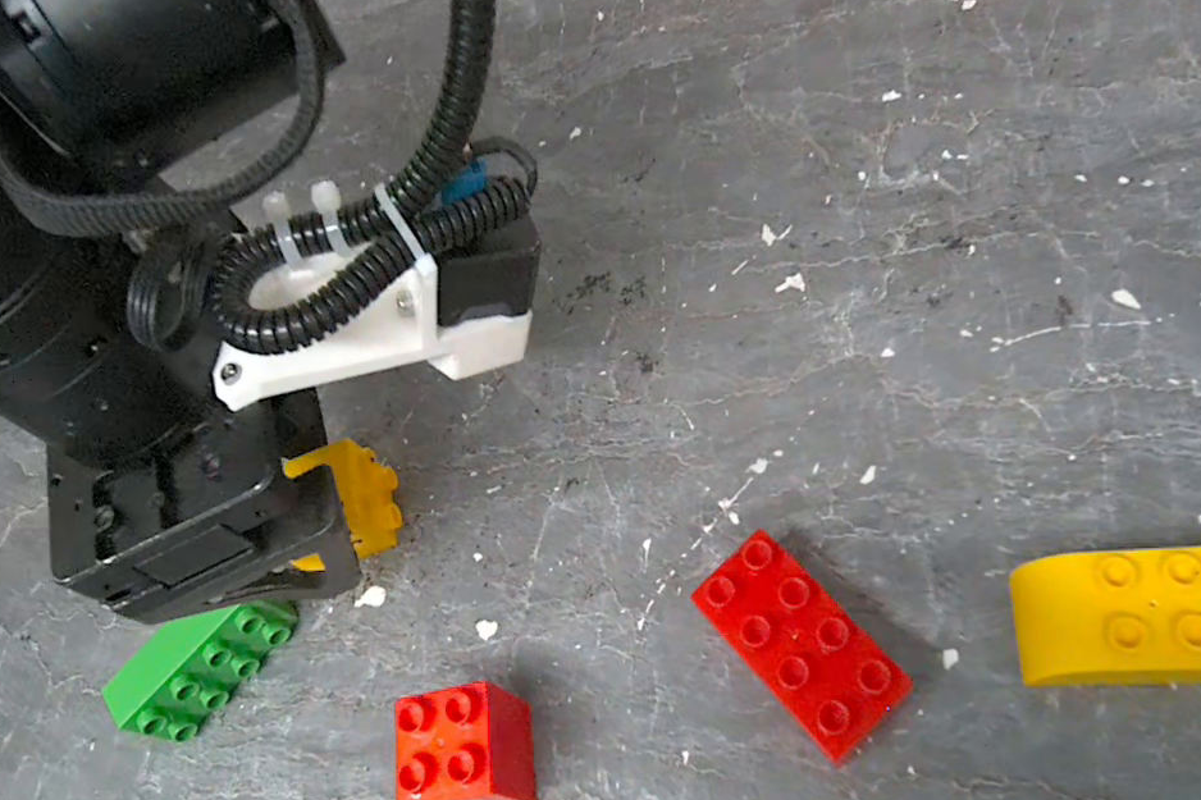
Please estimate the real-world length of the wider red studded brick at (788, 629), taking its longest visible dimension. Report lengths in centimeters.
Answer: 6.3 cm
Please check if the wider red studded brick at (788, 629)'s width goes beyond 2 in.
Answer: no
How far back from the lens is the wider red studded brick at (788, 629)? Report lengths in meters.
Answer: 0.265 m
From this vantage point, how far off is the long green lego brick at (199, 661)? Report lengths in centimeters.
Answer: 31.6 cm
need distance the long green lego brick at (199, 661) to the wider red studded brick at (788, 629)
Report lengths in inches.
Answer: 8.3 in
